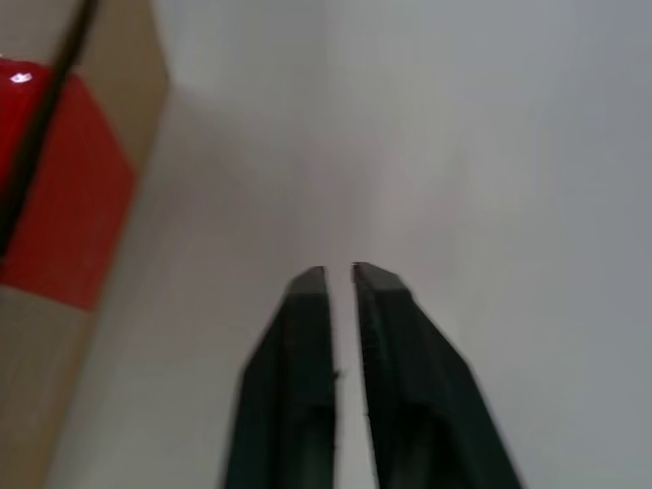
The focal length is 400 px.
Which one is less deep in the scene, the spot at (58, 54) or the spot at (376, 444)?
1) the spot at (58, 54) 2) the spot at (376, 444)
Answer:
2) the spot at (376, 444)
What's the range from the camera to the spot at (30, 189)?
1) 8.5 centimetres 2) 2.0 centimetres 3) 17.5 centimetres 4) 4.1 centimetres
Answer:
1) 8.5 centimetres
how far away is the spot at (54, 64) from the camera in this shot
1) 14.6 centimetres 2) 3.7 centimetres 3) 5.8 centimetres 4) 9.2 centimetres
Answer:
4) 9.2 centimetres
